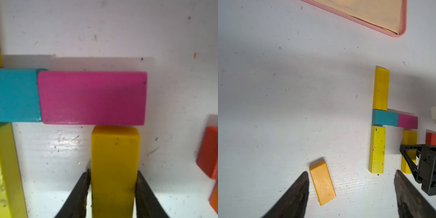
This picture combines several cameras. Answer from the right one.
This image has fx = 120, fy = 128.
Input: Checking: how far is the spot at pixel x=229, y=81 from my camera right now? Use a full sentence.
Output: The spot at pixel x=229, y=81 is at a depth of 22.5 centimeters.
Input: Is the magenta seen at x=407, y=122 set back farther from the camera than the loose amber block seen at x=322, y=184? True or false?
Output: true
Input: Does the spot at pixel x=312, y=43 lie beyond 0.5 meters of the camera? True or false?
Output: false
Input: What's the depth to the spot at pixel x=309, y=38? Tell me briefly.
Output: The spot at pixel x=309, y=38 sits 25.1 centimeters from the camera.
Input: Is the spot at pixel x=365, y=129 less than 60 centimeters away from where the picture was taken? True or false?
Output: true
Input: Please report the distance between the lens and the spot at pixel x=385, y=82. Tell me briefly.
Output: The depth of the spot at pixel x=385, y=82 is 25.4 centimeters.
